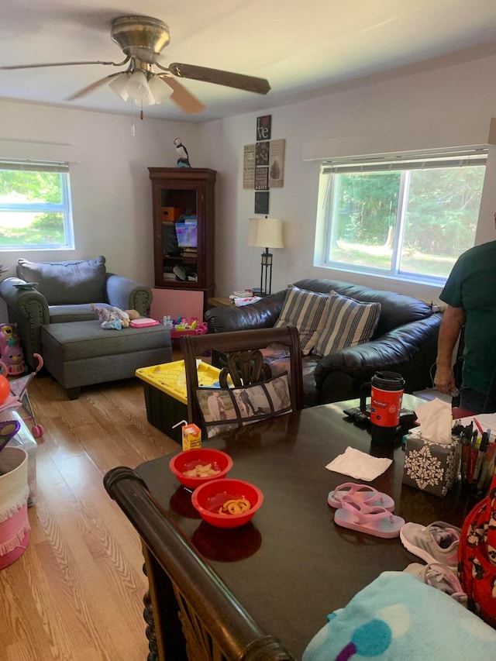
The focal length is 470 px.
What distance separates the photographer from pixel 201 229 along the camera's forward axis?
4836mm

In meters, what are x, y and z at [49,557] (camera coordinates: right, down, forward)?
(-0.81, 0.92, 1.91)

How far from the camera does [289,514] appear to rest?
37.1 inches

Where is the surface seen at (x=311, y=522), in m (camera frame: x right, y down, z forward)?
(0.13, 0.38, 0.92)

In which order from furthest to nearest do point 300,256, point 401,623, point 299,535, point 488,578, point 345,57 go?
point 300,256 > point 345,57 > point 299,535 > point 488,578 > point 401,623

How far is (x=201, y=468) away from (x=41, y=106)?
14.9 ft

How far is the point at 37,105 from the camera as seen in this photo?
438 centimetres

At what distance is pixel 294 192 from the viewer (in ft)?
13.5

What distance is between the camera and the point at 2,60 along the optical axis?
9.93 ft

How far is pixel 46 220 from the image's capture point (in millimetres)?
4715

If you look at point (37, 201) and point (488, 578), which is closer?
point (488, 578)

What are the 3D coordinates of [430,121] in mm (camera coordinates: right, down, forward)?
(1169, -1340, 3002)

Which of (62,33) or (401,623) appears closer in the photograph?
(401,623)

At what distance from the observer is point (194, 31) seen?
2.45 metres

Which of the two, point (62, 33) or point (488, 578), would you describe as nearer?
point (488, 578)

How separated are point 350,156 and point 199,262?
6.51ft

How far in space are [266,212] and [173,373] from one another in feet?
6.71

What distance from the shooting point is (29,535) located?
201 cm

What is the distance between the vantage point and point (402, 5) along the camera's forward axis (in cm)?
203

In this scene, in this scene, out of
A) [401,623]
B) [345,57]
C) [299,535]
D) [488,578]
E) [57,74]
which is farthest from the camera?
[57,74]

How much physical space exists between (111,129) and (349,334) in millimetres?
3401

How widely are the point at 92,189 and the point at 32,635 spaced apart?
4.19 metres

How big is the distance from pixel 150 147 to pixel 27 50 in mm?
2284
